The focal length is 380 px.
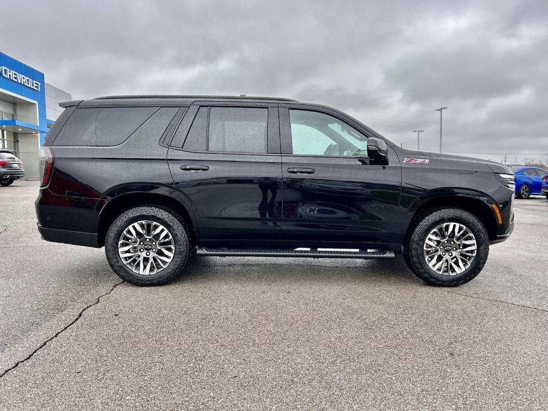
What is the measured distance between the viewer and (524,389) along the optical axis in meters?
2.14

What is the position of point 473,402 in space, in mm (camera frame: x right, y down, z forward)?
(1074, 1059, 2029)

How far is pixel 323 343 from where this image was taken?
8.82 feet

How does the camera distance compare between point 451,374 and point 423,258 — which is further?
point 423,258

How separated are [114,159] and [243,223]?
1.49 metres

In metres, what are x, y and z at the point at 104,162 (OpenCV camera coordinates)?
(-1.75, -0.45, 3.89)

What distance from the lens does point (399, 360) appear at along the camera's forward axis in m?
2.48

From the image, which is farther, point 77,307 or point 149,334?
point 77,307

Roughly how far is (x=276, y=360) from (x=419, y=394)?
2.85ft

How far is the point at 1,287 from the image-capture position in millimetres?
3877

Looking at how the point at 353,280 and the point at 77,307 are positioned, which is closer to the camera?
the point at 77,307

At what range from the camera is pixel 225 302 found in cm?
350

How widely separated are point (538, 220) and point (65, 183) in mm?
10577

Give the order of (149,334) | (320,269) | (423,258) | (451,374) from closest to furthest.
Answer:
(451,374), (149,334), (423,258), (320,269)

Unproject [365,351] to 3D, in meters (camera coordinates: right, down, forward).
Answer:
(0.62, 1.00, 2.58)

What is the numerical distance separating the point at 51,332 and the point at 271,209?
7.08 feet

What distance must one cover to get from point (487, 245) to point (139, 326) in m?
3.46

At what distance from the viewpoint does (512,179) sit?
160 inches

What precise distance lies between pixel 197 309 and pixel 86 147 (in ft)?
6.82

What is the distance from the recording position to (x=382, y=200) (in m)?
3.91

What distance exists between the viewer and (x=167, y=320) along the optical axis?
3.09 metres

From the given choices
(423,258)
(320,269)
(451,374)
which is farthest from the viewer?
(320,269)

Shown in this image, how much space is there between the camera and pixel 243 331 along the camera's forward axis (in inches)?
113
